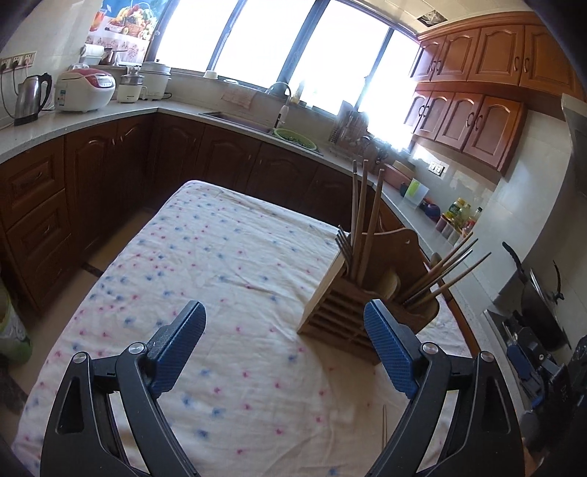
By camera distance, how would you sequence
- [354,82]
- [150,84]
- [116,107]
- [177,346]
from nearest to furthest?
[177,346]
[116,107]
[150,84]
[354,82]

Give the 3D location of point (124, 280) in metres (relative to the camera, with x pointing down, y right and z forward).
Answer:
(0.053, -0.211, 0.248)

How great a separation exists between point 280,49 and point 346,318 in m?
2.08

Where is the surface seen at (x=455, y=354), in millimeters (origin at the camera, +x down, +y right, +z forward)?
(260, 398, 357)

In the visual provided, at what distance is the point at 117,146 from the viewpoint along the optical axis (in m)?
0.86

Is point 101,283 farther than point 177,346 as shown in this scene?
Yes

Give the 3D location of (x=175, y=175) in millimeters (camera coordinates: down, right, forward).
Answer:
(-422, -691, 1307)

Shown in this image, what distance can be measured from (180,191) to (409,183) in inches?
61.22

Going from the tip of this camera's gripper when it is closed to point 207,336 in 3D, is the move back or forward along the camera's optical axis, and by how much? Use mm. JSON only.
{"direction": "forward", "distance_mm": 111}

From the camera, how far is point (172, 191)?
1370 millimetres

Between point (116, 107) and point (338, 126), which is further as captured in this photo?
point (338, 126)

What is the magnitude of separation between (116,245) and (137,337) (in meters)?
1.21

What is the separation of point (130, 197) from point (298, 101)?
140.5 cm

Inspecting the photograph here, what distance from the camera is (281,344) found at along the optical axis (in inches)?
10.71

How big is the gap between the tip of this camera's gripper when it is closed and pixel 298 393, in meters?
0.17

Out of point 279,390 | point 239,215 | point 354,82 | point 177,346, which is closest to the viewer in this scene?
point 177,346

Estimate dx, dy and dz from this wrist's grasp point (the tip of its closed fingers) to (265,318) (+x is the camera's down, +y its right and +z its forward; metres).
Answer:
(0.072, -0.023, 0.168)

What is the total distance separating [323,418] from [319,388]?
4.2 centimetres

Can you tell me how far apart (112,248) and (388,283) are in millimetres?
1383

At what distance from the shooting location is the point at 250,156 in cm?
124.3

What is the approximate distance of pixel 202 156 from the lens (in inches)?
48.79

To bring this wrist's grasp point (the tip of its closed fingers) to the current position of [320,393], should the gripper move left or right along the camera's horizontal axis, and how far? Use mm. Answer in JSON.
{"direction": "right", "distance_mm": 46}

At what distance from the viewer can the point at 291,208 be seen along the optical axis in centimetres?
141.6

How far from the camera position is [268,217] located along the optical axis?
0.53 m

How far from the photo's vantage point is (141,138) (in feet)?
3.45

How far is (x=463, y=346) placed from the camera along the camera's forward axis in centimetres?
38.8

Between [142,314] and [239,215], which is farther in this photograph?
[239,215]
